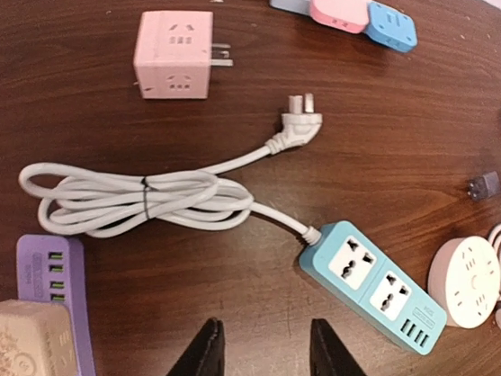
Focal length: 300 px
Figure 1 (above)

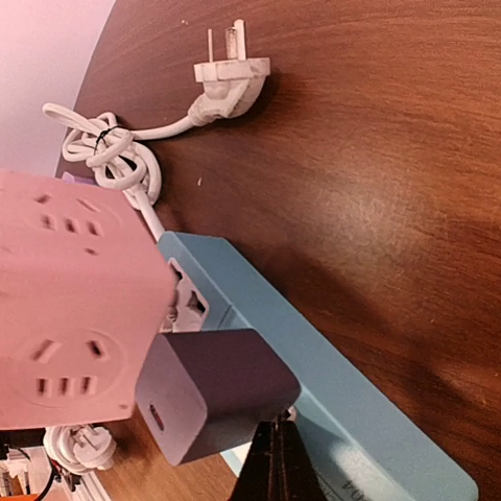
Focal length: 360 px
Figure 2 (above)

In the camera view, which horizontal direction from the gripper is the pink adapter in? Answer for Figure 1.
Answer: right
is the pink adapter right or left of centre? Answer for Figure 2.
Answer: left
